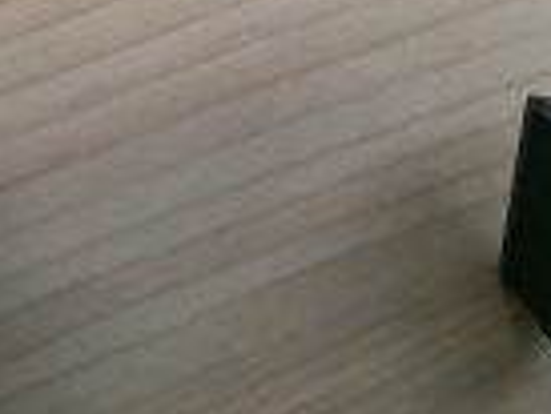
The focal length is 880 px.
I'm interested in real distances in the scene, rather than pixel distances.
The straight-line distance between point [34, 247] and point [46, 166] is 1.1 centimetres.
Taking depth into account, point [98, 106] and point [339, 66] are 3.4 centimetres apart.
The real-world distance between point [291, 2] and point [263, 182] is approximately 2.9 centimetres.
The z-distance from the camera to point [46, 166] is 10.9 centimetres.
